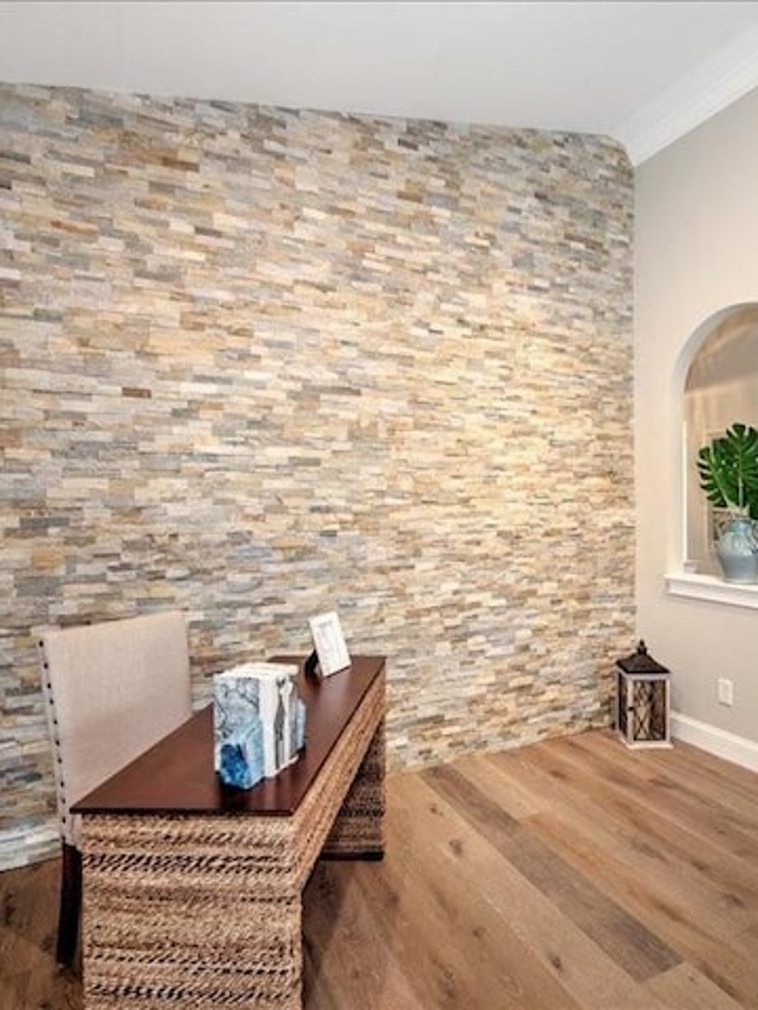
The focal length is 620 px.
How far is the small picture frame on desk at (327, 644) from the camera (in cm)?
222.1
